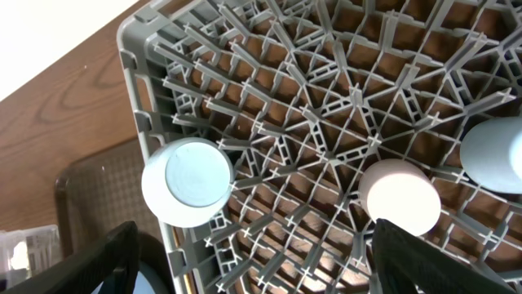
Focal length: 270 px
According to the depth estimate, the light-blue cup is 23 centimeters from the camera.
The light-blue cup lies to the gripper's right.
